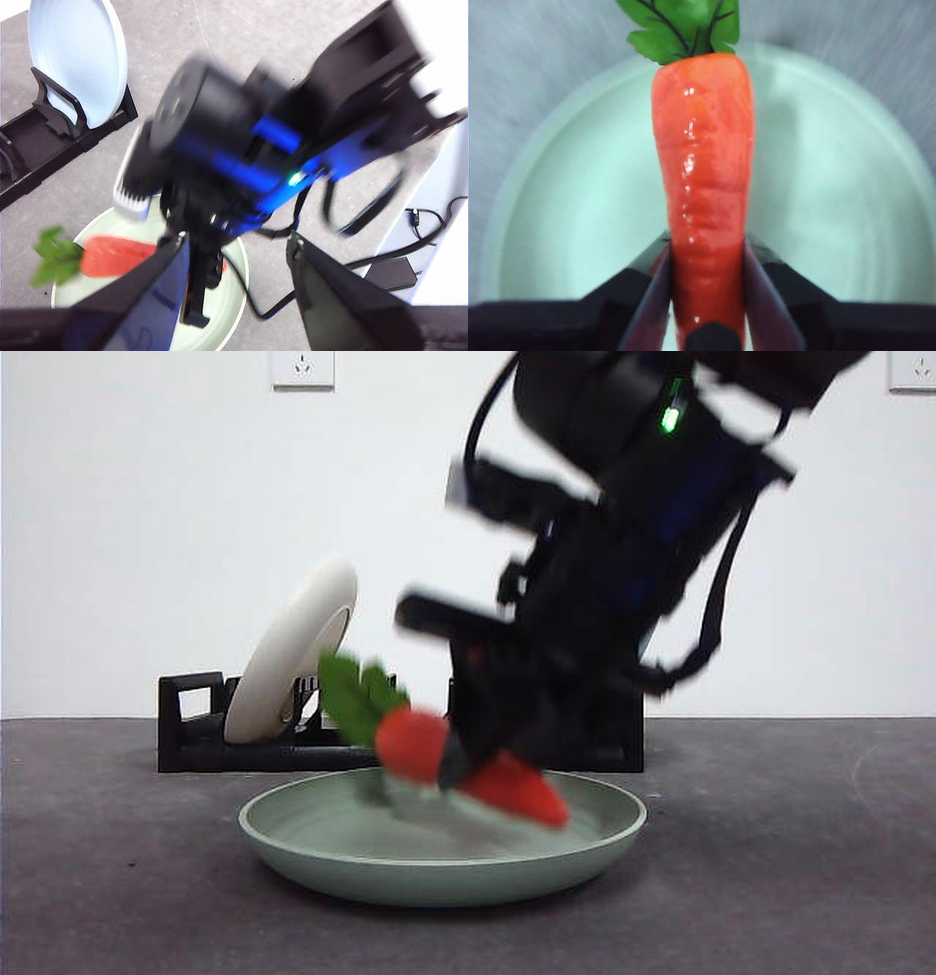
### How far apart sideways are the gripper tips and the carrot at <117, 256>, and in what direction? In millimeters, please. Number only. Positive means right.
-132

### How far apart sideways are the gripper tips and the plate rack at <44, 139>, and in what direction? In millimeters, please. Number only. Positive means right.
-278

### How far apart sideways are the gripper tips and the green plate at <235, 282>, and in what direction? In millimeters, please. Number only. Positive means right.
-4

